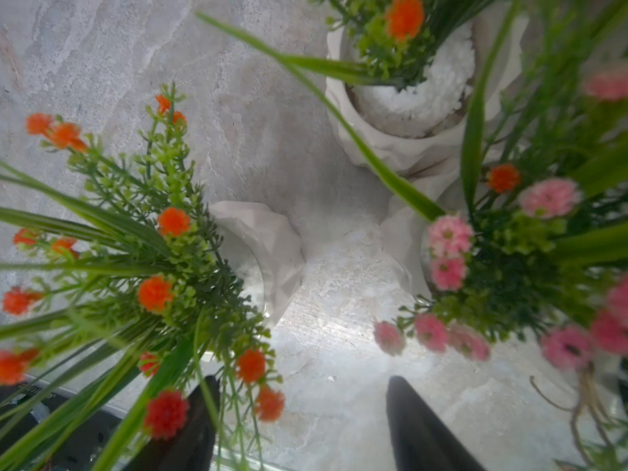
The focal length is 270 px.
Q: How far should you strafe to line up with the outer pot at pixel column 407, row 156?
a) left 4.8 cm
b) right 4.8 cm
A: b
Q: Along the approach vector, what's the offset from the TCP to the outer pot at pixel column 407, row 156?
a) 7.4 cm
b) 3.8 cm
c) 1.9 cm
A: a
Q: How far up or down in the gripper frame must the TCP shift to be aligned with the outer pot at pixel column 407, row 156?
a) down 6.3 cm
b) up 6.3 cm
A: b
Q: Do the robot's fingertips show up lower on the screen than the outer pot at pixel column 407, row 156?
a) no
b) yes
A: b
